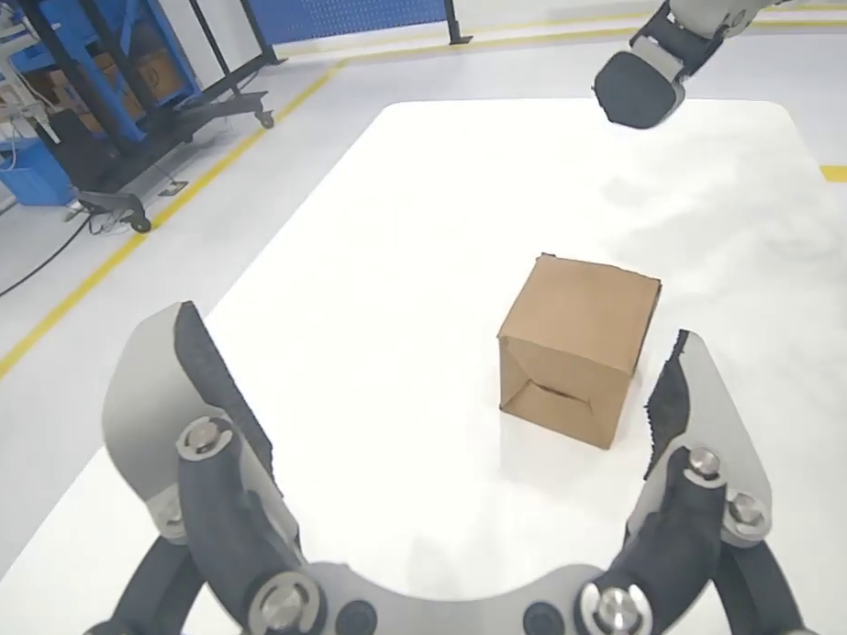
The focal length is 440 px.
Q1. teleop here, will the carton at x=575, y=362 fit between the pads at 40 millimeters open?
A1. No

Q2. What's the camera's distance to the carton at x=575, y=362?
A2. 24.5 centimeters

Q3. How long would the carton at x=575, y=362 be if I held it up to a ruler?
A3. 11.3 centimeters

